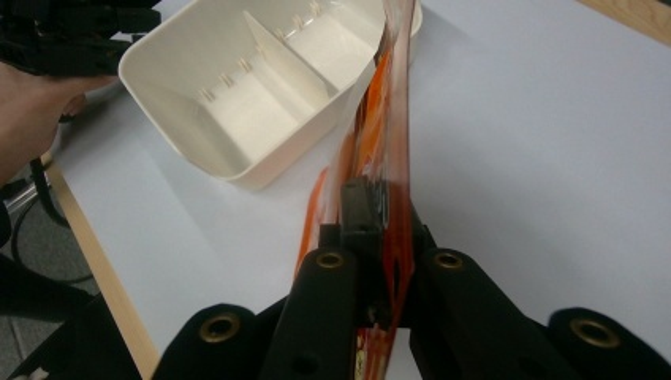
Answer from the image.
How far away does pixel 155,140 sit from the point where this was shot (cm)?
Approximately 36.2 centimeters
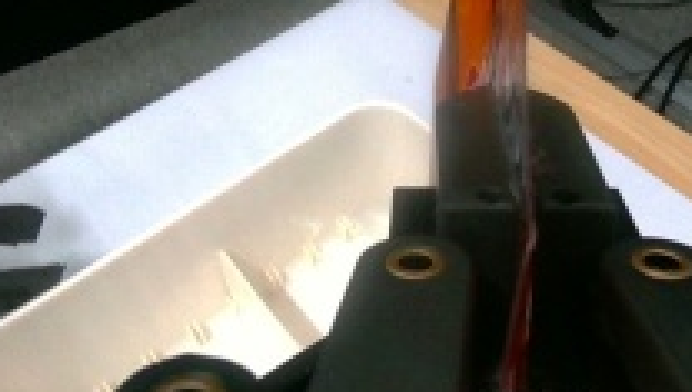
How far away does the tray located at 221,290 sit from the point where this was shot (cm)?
Approximately 39.1 centimeters
